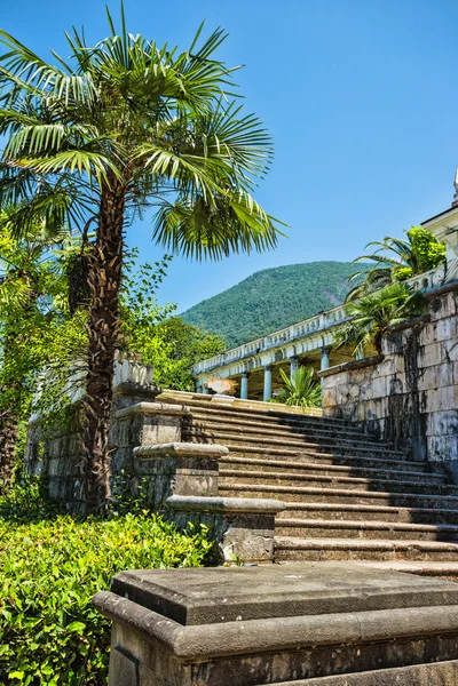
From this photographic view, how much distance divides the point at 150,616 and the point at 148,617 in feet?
0.03

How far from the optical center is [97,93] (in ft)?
22.3

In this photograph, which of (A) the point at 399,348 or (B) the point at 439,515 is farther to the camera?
(A) the point at 399,348

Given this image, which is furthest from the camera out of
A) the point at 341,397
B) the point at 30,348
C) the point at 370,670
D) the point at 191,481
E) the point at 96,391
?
the point at 341,397

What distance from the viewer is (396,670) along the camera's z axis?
7.97 ft

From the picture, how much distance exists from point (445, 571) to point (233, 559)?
2129 mm

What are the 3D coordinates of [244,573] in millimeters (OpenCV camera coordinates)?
(81, 1209, 3045)

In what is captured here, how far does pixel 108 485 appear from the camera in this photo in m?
6.50

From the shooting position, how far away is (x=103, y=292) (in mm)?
6809

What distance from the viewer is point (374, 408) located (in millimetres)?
9750

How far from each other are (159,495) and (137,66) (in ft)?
15.6

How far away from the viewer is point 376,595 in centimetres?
258

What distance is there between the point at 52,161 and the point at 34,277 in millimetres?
5656

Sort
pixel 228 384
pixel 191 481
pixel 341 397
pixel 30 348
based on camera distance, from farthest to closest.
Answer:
pixel 228 384 → pixel 341 397 → pixel 30 348 → pixel 191 481

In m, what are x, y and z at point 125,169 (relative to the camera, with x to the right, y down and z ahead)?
(-1.26, -2.11, 7.07)

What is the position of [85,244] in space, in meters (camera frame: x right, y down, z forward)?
(-1.83, -1.26, 7.42)

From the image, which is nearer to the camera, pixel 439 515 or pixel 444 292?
pixel 439 515

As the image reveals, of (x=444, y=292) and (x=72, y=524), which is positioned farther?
(x=444, y=292)

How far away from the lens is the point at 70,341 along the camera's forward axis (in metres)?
8.78

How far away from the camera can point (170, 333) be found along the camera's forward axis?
37.3 meters

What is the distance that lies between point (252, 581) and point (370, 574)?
793mm

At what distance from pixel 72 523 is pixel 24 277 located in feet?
22.9

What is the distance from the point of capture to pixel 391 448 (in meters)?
9.19
